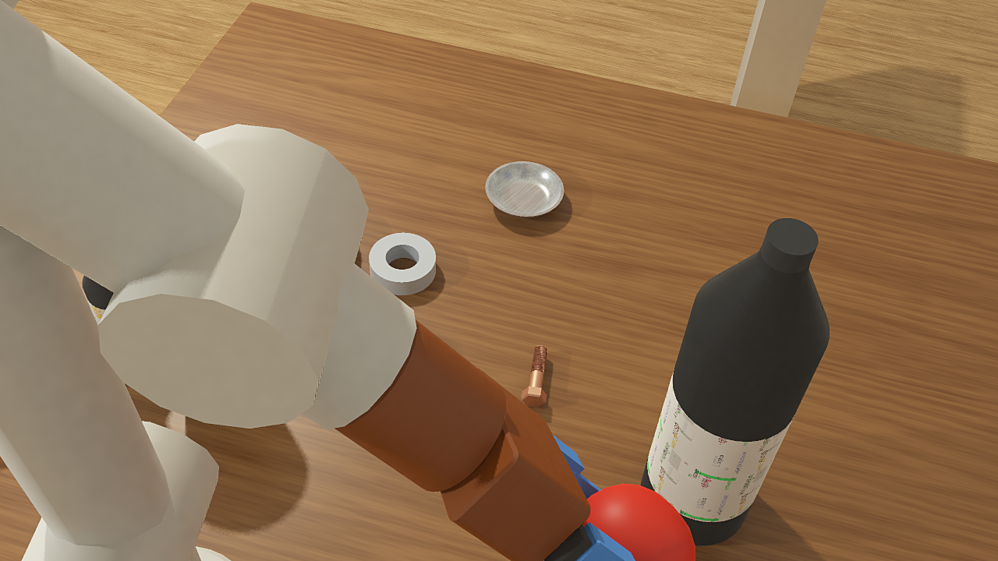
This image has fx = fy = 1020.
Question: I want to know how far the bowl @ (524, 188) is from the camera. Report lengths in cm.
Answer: 105.4

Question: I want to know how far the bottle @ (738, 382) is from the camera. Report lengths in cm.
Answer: 64.2

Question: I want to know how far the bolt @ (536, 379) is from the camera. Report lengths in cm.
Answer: 88.5

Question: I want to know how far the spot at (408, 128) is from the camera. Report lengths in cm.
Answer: 111.4

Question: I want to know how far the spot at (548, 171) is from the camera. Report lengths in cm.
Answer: 105.5

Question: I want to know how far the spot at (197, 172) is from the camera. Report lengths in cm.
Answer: 38.9

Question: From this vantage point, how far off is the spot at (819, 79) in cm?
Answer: 256.8

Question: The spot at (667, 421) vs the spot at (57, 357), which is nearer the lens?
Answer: spot at (57, 357)

